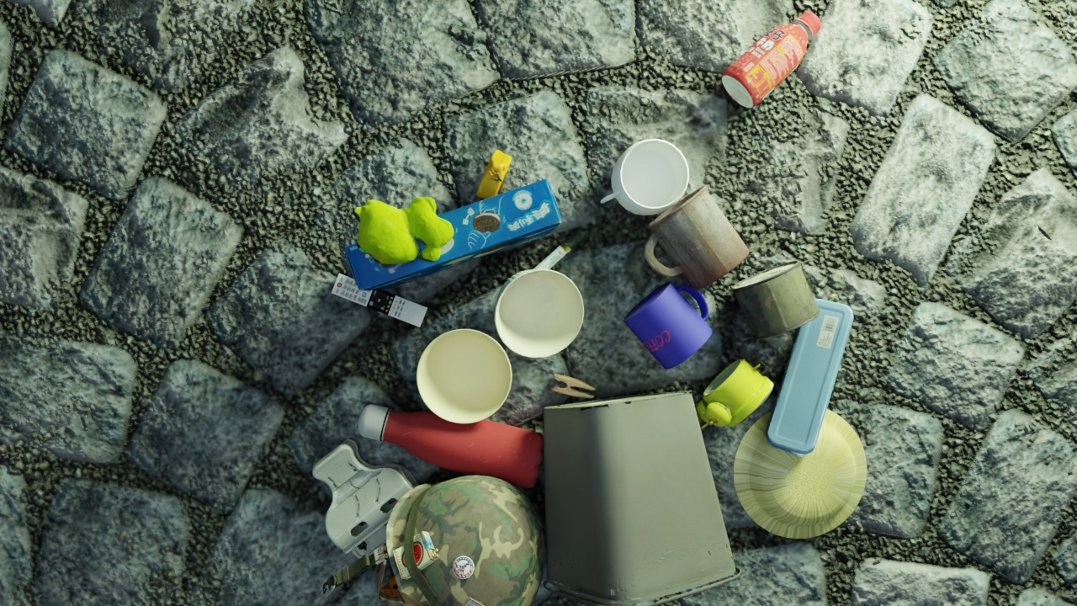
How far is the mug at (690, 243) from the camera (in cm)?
99.0
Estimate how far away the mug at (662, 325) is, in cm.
100.9
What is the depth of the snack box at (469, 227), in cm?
92.9
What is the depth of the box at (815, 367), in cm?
102.5
